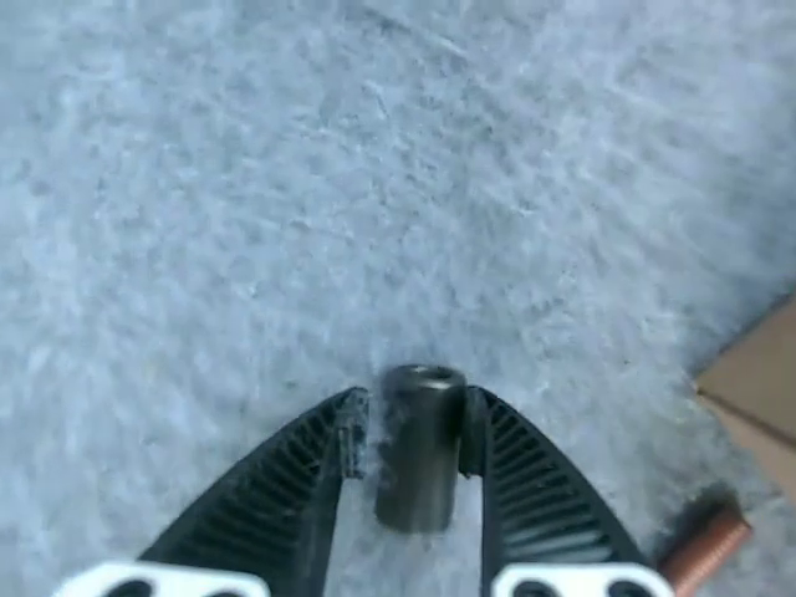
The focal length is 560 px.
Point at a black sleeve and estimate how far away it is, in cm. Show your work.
Position in the image: (421, 448)
Edges: (417, 531), (427, 364)
Span in pixels = √((427 - 417)² + (531 - 364)²) = 167 px
Actual span ≈ 3.6 cm
Depth = focal length · actual span / span in pixels = 560 · 3.6 / 167 = 12.1 cm
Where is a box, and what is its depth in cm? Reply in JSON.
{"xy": [759, 372], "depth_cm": 11.2}
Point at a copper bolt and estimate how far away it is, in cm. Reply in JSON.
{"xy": [702, 552], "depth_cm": 12.5}
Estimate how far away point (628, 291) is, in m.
0.13
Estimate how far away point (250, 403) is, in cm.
13.2
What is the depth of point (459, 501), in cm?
13.3
